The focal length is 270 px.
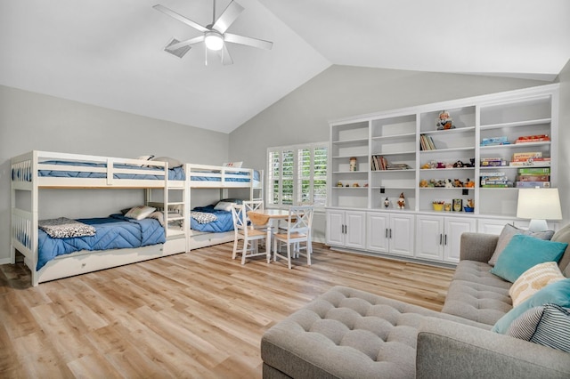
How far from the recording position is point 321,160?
18.3 feet

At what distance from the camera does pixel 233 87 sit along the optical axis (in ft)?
17.5

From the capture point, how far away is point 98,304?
270 centimetres

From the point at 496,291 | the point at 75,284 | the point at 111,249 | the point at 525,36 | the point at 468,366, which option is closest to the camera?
the point at 468,366

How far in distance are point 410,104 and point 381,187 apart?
4.90ft

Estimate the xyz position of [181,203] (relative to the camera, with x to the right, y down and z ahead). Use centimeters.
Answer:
(-183, 24, 471)

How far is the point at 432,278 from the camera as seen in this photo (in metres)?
3.54

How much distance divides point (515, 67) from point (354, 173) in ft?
8.74

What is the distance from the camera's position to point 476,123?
3.78 meters

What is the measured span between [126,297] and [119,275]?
0.84 meters

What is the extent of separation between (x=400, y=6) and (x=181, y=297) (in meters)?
3.86

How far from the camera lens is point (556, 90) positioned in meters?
3.25

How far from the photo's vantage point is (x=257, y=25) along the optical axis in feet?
13.0

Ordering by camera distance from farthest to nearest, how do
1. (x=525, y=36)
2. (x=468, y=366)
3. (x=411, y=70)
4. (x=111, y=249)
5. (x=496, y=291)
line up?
(x=411, y=70) > (x=111, y=249) > (x=525, y=36) > (x=496, y=291) > (x=468, y=366)

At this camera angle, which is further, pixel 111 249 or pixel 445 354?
pixel 111 249

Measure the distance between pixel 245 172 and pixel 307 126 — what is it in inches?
67.2

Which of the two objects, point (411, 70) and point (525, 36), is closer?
point (525, 36)

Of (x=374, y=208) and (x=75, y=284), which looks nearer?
(x=75, y=284)

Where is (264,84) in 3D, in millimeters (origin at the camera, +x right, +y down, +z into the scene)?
(-410, -2162, 5473)

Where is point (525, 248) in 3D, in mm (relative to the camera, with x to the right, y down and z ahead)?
(1881, 464, 2094)

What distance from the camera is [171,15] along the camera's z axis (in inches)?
103

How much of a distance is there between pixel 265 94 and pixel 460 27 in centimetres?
383

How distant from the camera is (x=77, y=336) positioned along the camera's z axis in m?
2.15
